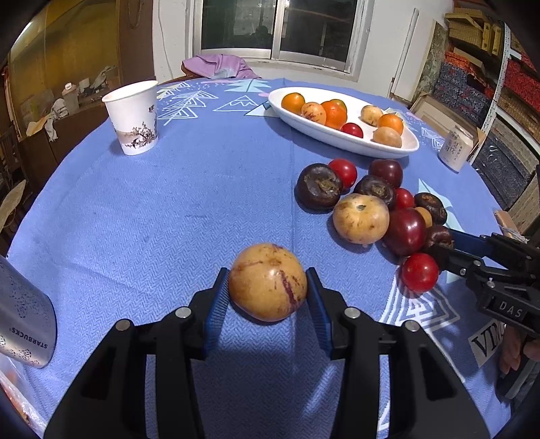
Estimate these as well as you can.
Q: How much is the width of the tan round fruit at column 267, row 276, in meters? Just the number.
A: 0.042
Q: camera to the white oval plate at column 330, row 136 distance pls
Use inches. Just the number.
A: 8.4
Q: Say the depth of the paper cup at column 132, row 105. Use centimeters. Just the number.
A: 16.6
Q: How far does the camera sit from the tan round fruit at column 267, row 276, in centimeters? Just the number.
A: 9.8
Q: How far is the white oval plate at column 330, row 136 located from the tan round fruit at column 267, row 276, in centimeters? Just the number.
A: 18.4
